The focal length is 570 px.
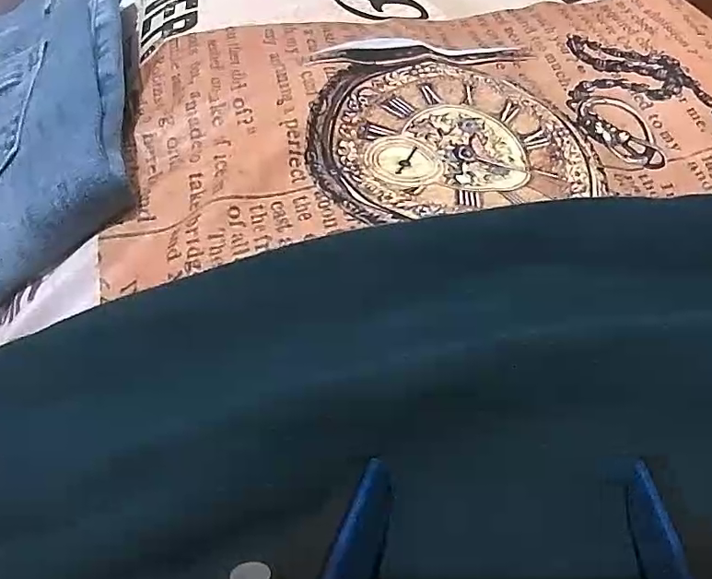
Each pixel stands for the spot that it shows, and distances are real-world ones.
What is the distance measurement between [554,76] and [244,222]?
0.190m

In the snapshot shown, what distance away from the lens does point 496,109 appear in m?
0.256

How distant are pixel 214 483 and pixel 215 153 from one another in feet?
0.478

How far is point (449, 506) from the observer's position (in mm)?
117

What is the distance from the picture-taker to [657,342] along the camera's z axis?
131 millimetres

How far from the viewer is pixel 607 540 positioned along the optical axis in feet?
0.348

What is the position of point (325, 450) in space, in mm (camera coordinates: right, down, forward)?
(-8, 36, 126)

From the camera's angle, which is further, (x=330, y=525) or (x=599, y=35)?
(x=599, y=35)

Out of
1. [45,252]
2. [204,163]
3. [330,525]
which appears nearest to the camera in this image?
[330,525]

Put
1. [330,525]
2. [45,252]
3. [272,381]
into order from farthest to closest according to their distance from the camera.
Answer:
[45,252] → [272,381] → [330,525]

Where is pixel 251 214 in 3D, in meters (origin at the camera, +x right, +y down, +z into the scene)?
(-0.039, -0.028, 0.207)

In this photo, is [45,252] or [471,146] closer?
[45,252]

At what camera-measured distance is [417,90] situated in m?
0.258

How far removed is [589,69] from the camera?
283mm

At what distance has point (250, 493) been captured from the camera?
0.404ft

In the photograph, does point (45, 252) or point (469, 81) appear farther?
point (469, 81)

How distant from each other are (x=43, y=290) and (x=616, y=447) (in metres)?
0.201

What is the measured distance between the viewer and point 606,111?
266mm

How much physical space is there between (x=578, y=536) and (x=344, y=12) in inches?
12.41

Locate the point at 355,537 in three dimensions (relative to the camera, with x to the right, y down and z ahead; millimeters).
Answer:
(-2, 42, 90)

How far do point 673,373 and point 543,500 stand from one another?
0.049 metres

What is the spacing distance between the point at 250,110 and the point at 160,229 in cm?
7.1

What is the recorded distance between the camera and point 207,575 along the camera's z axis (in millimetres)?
115
